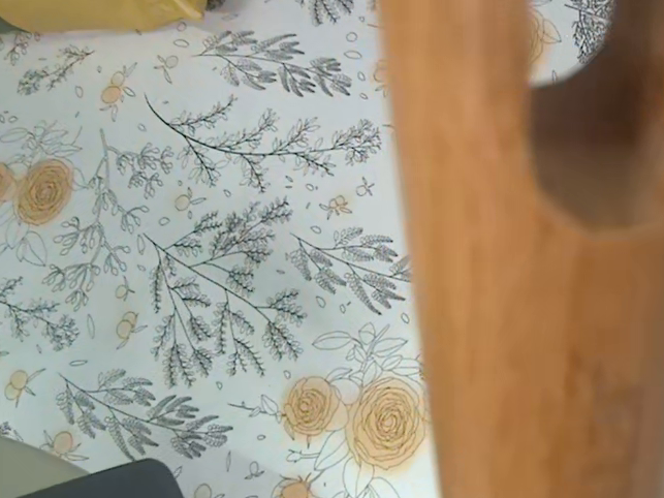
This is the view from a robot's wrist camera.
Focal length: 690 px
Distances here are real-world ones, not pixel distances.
(1) How far are point (199,16) and point (325,486) from each other?
Solution: Approximately 10.2 in.
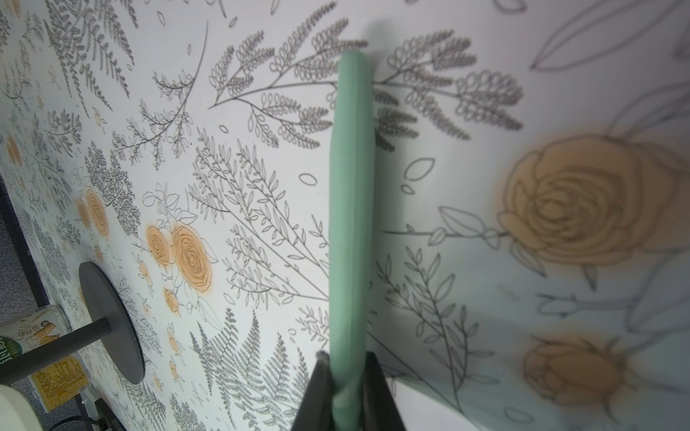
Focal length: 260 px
(2) How far are point (171,339) and point (402,368) from each other?
Solution: Approximately 7.9 in.
